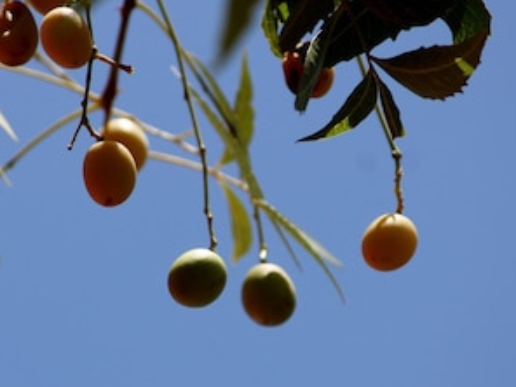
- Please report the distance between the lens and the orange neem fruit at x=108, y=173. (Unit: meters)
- Maybe 0.366 meters.
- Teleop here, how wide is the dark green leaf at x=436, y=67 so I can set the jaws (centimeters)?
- Somewhere near 1.2 centimeters.
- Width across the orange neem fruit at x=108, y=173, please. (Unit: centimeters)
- Just about 1.2 centimeters.
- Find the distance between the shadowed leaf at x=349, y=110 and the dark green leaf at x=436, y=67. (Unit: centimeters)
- They're about 2.3 centimeters apart.
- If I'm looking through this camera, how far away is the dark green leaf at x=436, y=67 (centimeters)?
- Maybe 37.2 centimeters.
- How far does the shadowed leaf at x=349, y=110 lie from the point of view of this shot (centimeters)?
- Roughly 37.0 centimeters.
